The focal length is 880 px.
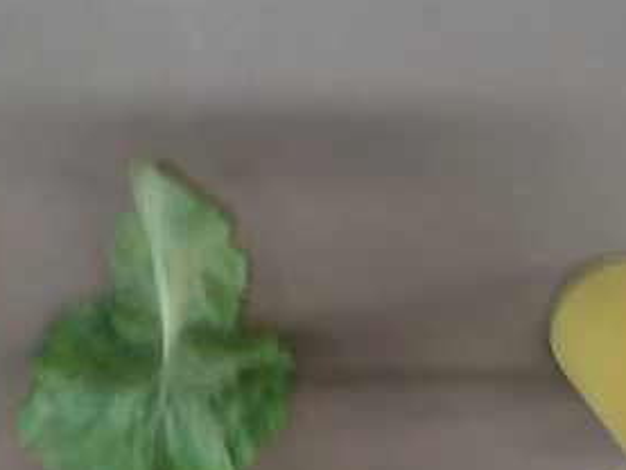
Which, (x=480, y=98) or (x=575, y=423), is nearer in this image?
(x=480, y=98)

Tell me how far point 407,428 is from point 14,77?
23.4cm

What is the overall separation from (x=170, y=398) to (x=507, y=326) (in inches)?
6.01

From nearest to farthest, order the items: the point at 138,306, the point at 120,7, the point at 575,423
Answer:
the point at 120,7
the point at 138,306
the point at 575,423

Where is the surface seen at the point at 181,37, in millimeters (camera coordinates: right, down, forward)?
(-53, -79, 355)

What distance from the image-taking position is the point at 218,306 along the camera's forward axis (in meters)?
0.371

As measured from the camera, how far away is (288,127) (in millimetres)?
367

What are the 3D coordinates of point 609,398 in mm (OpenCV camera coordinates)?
(107, 60, 327)

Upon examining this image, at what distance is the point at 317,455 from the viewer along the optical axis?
1.344 ft

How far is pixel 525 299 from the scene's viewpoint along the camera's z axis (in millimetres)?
394

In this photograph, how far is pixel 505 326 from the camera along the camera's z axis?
397mm

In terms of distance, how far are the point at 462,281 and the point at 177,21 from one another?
0.164m

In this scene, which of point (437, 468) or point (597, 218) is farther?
point (437, 468)

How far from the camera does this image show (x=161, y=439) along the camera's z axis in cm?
38.2

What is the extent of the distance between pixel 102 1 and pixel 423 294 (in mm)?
184

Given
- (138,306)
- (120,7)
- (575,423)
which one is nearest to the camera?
(120,7)

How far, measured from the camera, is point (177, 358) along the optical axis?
0.370 meters

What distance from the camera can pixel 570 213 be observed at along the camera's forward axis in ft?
1.262

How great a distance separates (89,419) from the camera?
1.230ft

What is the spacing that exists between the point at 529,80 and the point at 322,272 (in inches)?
4.58

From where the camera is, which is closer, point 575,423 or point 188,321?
point 188,321

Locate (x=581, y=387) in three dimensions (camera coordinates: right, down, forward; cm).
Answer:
(10.8, 6.2, 36.1)

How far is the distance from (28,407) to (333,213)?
0.527 feet
